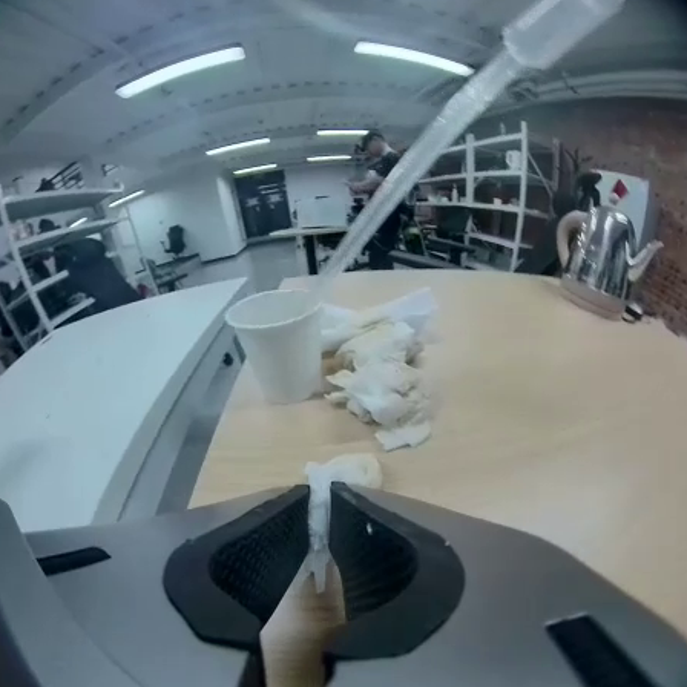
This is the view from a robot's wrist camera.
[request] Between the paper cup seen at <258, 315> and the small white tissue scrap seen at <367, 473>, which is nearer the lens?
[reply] That would be the small white tissue scrap.
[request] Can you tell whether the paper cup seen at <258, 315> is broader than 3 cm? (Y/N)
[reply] Y
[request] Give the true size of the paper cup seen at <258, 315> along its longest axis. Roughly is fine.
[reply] About 0.09 m.
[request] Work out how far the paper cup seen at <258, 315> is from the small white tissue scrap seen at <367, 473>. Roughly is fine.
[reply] ~0.14 m
